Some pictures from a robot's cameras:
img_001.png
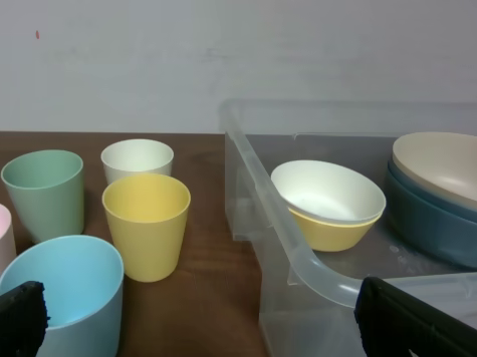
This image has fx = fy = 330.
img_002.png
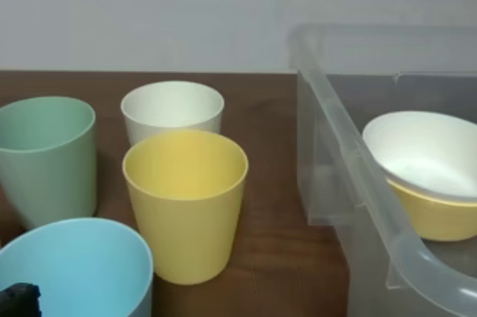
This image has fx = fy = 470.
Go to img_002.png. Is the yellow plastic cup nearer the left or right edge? right
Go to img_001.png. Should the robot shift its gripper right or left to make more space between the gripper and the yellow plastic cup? right
